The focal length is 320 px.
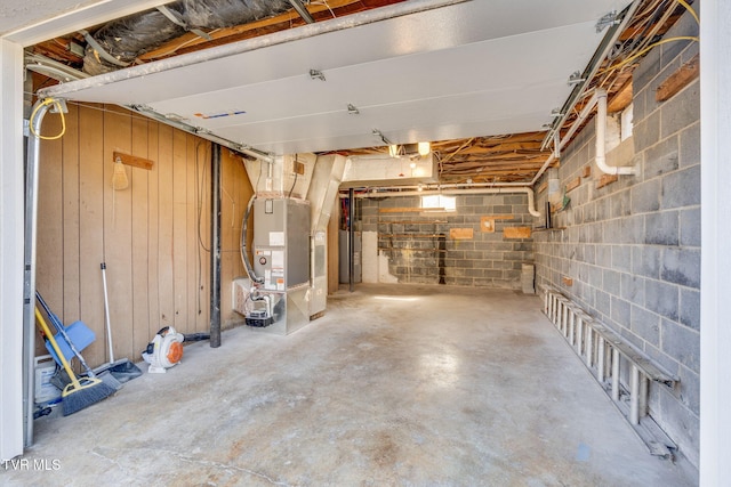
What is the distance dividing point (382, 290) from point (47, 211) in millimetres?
5603

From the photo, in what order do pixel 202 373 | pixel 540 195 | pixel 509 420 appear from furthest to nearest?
pixel 540 195, pixel 202 373, pixel 509 420

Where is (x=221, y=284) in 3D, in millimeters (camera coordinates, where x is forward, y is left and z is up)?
(3496, 1567, -446)

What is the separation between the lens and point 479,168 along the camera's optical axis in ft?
18.5

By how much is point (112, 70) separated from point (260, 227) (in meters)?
2.15

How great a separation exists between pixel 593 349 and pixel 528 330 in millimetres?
1132

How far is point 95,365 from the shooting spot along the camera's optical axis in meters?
2.62

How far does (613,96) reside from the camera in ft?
8.98

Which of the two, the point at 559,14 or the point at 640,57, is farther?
the point at 640,57

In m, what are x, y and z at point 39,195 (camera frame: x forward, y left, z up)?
(2.26, 2.28, 0.34)

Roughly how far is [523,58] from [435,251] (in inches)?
252

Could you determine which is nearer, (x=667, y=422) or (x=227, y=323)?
(x=667, y=422)

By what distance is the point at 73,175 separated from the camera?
2.46m

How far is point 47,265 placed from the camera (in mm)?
2303

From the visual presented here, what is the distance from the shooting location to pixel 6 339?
1635 millimetres

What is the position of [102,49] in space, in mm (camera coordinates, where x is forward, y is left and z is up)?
(1800, 1470, 1084)

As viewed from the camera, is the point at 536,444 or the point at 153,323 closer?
the point at 536,444

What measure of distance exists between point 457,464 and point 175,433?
160cm

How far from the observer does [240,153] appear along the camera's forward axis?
3.88 metres

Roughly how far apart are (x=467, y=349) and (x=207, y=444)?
249 centimetres

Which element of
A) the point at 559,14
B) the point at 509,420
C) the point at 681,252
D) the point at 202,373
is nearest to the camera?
the point at 559,14

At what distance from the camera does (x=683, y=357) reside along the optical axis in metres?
1.69

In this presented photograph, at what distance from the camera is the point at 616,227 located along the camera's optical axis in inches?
102
